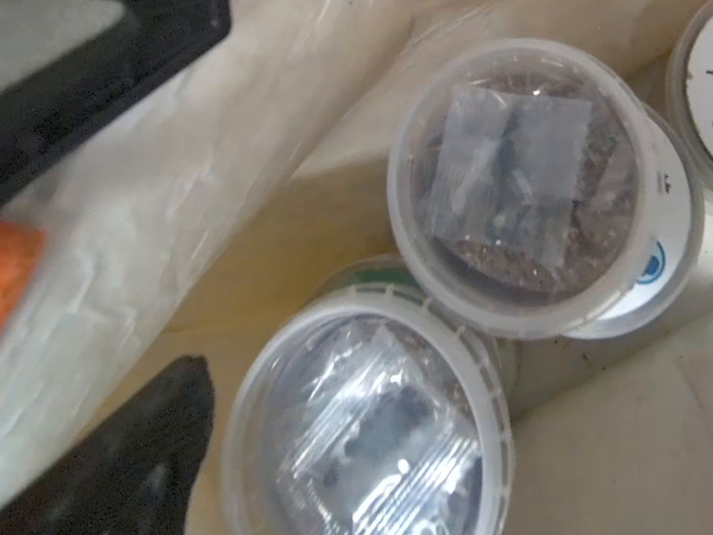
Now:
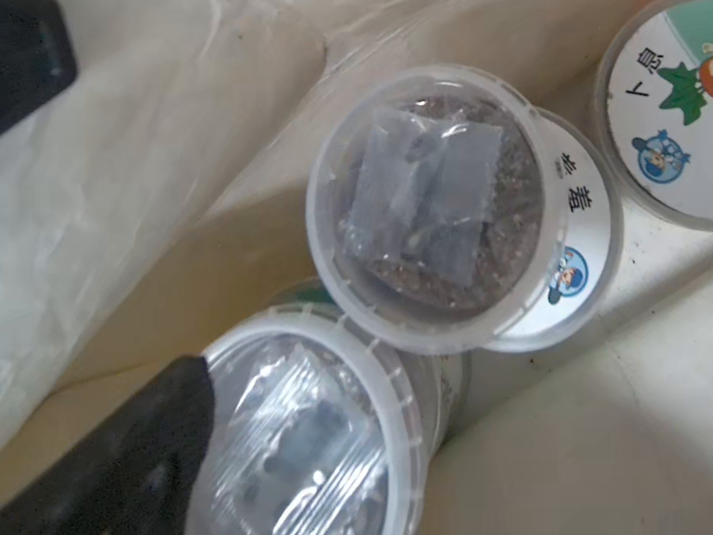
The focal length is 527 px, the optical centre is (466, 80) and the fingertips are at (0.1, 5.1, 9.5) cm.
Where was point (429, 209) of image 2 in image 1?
[513, 188]
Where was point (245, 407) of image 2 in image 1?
[325, 388]
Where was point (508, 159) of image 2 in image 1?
[596, 135]
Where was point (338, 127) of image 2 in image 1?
[418, 103]
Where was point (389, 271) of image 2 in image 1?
[472, 252]
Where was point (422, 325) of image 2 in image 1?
[509, 309]
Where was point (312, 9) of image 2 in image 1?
out of view
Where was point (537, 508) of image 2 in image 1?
[593, 507]
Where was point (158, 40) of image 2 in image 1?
out of view
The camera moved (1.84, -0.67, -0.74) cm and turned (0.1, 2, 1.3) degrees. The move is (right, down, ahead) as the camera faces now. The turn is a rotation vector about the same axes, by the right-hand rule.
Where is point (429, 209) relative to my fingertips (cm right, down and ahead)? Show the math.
In image 1: (513, 188)
Lens distortion: small
Without the rotation = (513, 188) rotated by (-0.1, -2, -1.3) degrees = (497, 188)
Parallax in x = 497 - 429 = 68 px
Pixels from centre = 497 - 466 = 31 px
Depth = (focal length * move right - pixels from centre * move ahead) / parallax = (527 * 1.84 - 31 * (-0.74)) / 68 = (969.68 - (-22.94)) / 68 = 992.62 / 68 = 14.6 cm
Right of the camera ≈ -1.0 cm
Down from the camera ≈ 3.3 cm
Offset = (right, down, depth) - fingertips = (-1.0, 3.3, 14.6) - (0.1, 5.1, 9.5) = (-1.1, -1.8, 5.1) cm
Is that point where the fingertips would close? no
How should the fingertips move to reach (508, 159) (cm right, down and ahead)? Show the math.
In image 1: (596, 135)
Lens distortion: small
Without the rotation = (596, 135) rotated by (-0.1, -2, -1.3) degrees = (578, 133)
Parallax in x = 578 - 508 = 70 px
Pixels from centre = 578 - 466 = 112 px
Depth = (focal length * move right - pixels from centre * move ahead) / parallax = (527 * 1.84 - 112 * (-0.74)) / 70 = (969.68 - (-82.88)) / 70 = 1052.56 / 70 = 15.0 cm
Right of the camera = (x - centre x) * depth / focal length = (508 - 466) * 15.0 / 527 = 1.2 cm
Down from the camera = (y - centre y) * depth / focal length = (159 - 80) * 15.0 / 527 = 2.2 cm
Offset = (right, down, depth) - fingertips = (1.2, 2.2, 15.0) - (0.1, 5.1, 9.5) = (1.1, -2.9, 5.5) cm
Is that point where the fingertips would close? no
